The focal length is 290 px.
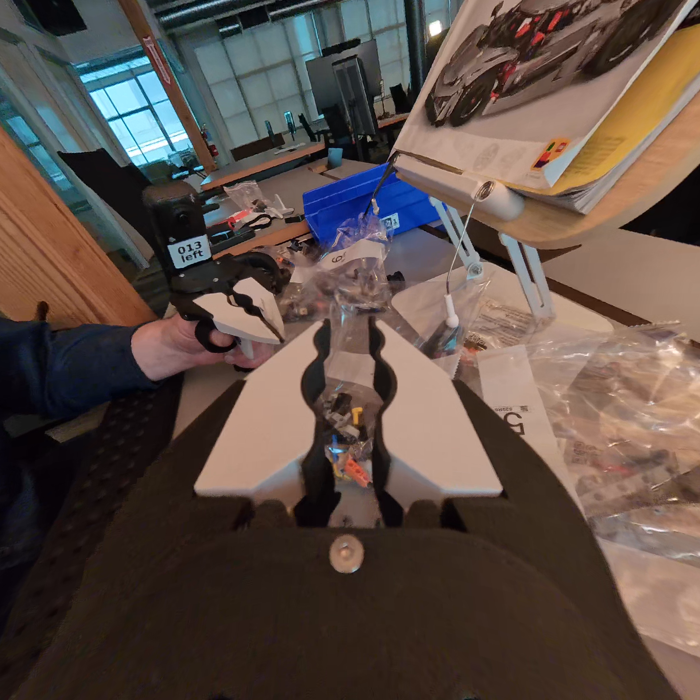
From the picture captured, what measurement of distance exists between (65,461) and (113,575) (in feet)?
1.99

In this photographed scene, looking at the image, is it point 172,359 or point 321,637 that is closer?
point 321,637

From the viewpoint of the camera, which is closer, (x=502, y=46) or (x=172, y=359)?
(x=502, y=46)

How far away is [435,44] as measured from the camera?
251.8 centimetres

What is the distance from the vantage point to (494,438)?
7.5 cm

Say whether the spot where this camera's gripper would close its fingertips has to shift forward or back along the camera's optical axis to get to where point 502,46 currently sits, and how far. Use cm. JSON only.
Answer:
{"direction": "forward", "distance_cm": 6.6}

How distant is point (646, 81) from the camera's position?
0.430ft

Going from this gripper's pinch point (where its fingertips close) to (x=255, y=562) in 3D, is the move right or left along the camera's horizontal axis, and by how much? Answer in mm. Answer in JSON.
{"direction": "left", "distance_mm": 16}

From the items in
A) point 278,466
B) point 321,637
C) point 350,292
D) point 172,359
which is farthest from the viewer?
point 350,292

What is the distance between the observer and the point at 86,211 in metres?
3.70

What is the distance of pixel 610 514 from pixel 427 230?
564 mm

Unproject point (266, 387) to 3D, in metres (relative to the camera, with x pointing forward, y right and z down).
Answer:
(0.090, -0.026, 0.012)

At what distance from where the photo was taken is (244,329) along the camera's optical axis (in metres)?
0.24

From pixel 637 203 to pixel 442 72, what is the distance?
0.858ft

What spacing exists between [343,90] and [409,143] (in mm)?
1661

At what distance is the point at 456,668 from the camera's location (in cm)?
3.8

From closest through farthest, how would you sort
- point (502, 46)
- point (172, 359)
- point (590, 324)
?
point (502, 46)
point (590, 324)
point (172, 359)

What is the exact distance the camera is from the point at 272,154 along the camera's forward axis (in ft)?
6.67

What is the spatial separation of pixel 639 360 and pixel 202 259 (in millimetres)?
400

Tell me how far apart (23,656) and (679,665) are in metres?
0.39

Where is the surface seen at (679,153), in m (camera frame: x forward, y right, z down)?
(0.123, 0.138, -0.082)

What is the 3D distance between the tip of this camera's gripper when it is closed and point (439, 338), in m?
0.20

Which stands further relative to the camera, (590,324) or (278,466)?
(590,324)

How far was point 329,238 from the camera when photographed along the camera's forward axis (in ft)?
1.92

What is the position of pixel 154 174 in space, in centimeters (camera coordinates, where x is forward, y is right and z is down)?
(471.4, -313.4, -281.2)

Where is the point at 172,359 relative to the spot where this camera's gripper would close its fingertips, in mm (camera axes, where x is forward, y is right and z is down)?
(228, -230, 27)

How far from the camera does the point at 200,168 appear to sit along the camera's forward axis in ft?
15.11
